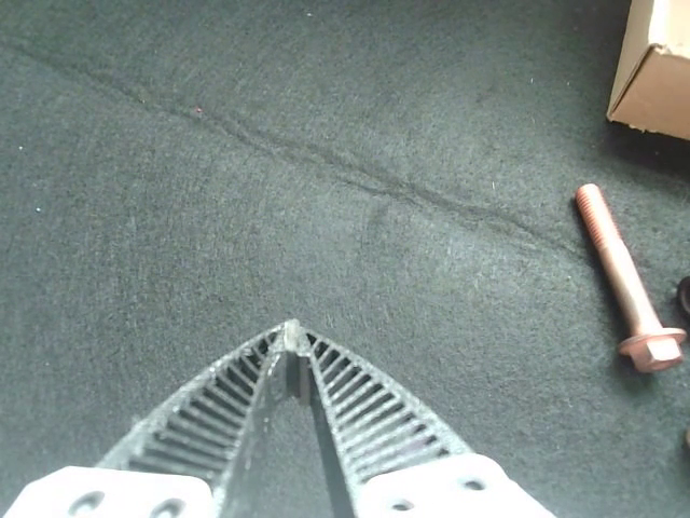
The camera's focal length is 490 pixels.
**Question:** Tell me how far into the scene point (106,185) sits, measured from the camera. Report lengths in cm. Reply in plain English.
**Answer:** Point (106,185) has a depth from the camera of 19.8 centimeters.

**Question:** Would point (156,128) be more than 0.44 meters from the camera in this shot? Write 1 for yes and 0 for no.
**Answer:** 0

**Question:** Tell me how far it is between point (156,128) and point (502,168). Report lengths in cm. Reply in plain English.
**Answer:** The distance of point (156,128) from point (502,168) is about 14.7 centimeters.

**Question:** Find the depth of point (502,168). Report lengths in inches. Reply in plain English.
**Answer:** Seen from the camera, point (502,168) lies at a depth of 7.8 inches.

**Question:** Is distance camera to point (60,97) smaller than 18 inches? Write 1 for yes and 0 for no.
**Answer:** 1

